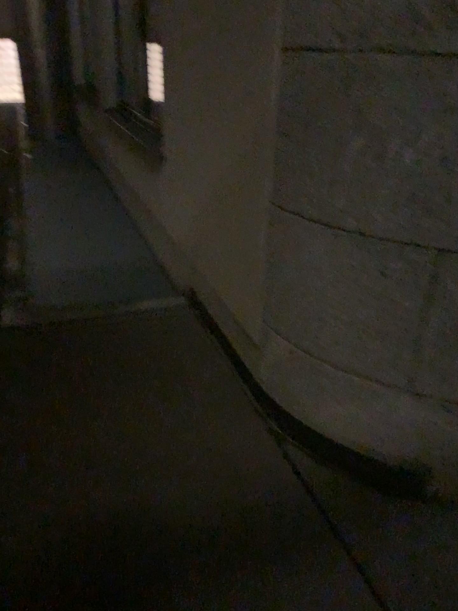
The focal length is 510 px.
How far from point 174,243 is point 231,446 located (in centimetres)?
164

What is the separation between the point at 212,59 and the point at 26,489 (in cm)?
193

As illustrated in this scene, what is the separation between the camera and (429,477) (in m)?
1.82

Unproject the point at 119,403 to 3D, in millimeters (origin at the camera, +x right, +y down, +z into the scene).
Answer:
(-495, 475, 2311)

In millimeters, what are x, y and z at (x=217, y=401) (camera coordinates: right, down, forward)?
(-51, 471, 2342)

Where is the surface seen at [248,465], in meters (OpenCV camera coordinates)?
(0.08, 0.65, 1.98)

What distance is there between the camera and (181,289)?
331 cm

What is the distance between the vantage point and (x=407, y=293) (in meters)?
1.58

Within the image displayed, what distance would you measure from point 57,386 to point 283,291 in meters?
1.22

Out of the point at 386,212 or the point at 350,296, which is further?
the point at 350,296

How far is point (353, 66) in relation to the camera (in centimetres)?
145

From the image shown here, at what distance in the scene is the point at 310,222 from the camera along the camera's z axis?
1.73 m

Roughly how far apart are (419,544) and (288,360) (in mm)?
766

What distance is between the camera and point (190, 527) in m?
1.73

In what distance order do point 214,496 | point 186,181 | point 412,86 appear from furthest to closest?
point 186,181
point 214,496
point 412,86

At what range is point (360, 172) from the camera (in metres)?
1.53

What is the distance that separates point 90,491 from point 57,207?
364cm

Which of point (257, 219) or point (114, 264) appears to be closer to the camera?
point (257, 219)

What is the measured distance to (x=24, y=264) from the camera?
3.65 m

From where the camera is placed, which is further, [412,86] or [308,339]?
[308,339]

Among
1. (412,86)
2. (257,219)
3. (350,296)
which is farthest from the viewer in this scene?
(257,219)

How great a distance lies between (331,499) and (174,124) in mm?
2242

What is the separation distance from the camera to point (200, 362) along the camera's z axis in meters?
2.61
